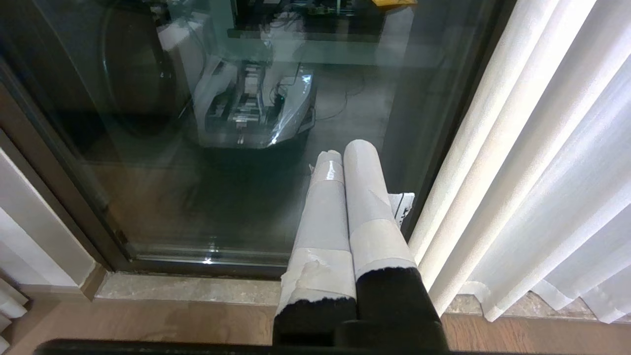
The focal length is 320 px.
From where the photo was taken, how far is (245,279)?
1039mm

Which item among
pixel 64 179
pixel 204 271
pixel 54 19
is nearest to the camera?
pixel 54 19

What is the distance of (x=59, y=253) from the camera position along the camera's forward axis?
0.846 m

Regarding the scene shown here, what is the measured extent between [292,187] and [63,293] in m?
0.780

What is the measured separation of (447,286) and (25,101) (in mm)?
1006

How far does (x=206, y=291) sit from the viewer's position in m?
1.004

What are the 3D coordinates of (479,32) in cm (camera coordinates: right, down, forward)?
(26.9, -24.9, 52.9)

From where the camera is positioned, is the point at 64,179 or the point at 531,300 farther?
the point at 531,300

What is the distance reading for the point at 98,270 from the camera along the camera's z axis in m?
0.991

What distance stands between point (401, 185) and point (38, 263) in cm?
98.7

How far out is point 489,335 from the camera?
951 mm

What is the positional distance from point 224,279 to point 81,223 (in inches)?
17.30

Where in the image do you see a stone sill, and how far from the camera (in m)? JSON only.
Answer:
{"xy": [188, 289], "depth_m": 1.006}

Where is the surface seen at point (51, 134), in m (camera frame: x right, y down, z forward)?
(-0.586, -0.101, 0.680)

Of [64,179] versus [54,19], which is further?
[64,179]

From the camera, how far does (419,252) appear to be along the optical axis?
2.002 ft

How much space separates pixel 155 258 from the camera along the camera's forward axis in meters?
1.014

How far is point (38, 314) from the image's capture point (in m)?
0.932
